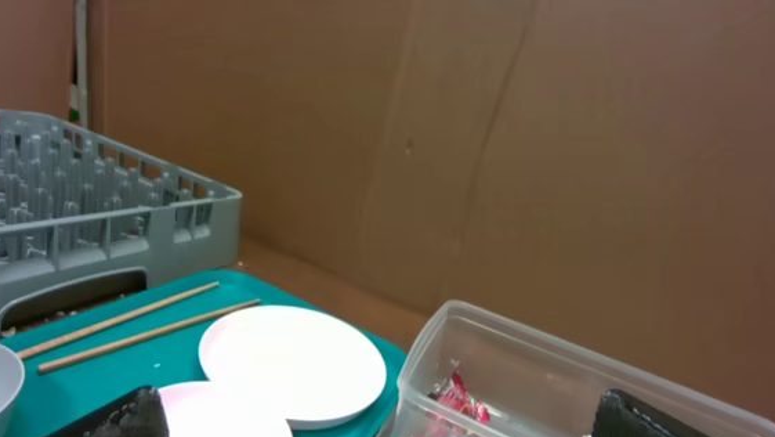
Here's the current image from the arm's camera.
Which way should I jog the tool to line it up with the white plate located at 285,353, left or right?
Left.

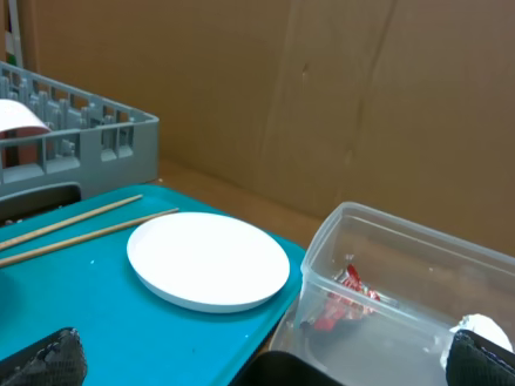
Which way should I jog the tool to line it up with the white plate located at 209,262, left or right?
Left.

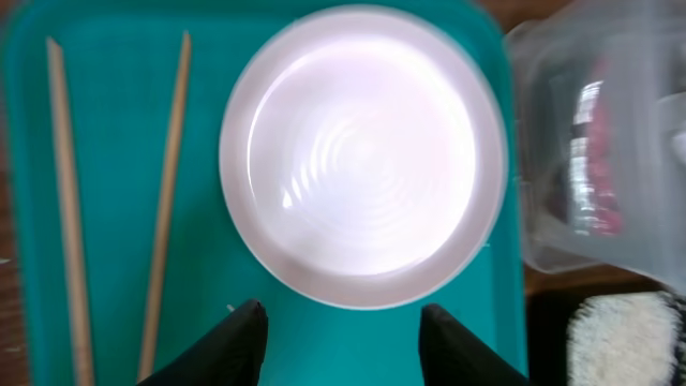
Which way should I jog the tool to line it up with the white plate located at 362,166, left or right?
Right.

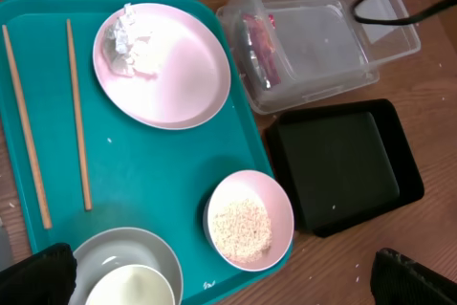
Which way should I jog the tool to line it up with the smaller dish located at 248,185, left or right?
Right.

